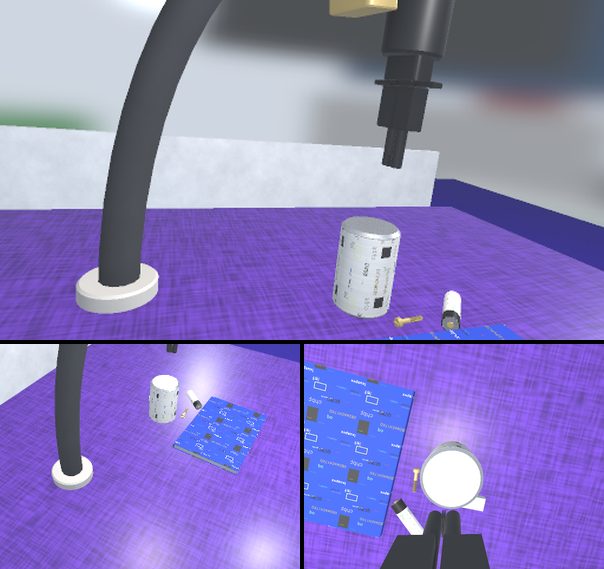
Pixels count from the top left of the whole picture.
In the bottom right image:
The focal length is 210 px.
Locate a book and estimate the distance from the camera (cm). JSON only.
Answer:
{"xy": [351, 448], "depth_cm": 33.3}

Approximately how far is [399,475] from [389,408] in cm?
10.8

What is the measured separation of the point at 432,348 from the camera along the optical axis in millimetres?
328

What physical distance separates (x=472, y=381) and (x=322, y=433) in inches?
9.72

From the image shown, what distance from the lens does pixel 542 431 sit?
1.140 feet

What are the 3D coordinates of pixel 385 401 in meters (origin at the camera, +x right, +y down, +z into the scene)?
(-0.104, -0.084, 0.325)

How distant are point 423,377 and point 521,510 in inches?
10.75

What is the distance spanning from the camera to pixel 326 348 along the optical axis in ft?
1.070

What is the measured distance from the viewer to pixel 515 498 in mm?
362

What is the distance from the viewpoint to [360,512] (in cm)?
34.8

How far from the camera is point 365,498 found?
13.57 inches

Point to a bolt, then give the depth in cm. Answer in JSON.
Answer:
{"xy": [415, 477], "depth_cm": 34.6}

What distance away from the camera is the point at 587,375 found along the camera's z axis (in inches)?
13.26

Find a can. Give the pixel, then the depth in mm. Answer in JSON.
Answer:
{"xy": [451, 476], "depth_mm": 243}

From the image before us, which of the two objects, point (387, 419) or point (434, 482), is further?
point (387, 419)

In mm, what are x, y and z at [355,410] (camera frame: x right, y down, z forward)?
(-150, -71, 326)

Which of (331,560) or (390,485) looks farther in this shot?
(331,560)

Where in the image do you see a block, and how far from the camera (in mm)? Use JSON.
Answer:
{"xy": [477, 503], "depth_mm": 345}

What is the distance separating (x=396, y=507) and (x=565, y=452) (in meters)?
0.290

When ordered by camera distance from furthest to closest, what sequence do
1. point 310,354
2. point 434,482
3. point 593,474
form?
1. point 593,474
2. point 310,354
3. point 434,482

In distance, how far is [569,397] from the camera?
341mm

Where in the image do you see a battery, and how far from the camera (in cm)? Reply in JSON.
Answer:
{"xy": [407, 517], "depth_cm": 34.3}
